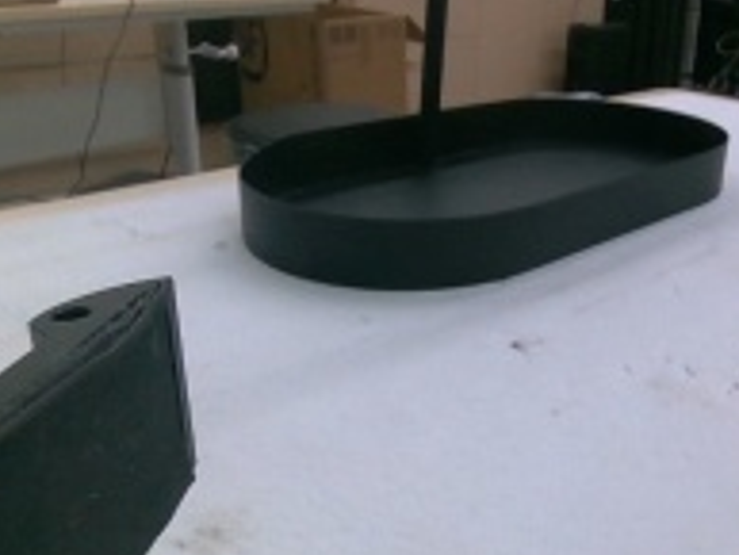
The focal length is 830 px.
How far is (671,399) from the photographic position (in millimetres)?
252

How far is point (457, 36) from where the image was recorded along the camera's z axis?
129.97 inches

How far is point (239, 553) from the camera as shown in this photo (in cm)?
19.7

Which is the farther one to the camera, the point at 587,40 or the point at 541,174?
the point at 587,40

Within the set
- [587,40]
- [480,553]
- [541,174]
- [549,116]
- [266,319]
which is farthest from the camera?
[587,40]

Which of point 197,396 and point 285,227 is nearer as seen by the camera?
point 197,396

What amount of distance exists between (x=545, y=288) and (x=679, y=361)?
73 mm

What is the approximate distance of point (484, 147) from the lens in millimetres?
522

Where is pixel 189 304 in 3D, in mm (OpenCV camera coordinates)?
(-65, 10, 324)

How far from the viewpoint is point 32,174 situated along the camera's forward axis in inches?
84.83

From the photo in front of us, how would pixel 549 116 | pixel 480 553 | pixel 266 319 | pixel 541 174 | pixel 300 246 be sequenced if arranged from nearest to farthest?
pixel 480 553
pixel 266 319
pixel 300 246
pixel 541 174
pixel 549 116

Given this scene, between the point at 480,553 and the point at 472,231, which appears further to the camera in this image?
the point at 472,231

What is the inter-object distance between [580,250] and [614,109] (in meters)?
0.205

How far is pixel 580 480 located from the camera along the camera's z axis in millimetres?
216

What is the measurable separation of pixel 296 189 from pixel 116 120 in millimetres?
1794

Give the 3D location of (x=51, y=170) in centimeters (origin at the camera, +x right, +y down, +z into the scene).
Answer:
(-73.5, -25.4, 209.8)

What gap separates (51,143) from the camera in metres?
2.022

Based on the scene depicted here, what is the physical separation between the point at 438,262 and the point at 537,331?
2.12 inches

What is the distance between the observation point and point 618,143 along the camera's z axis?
0.534 metres

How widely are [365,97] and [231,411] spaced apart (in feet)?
7.379

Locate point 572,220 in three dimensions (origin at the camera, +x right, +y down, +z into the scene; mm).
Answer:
(90, -25, 360)

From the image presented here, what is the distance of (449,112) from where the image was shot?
0.503 meters

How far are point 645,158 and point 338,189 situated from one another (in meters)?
0.203
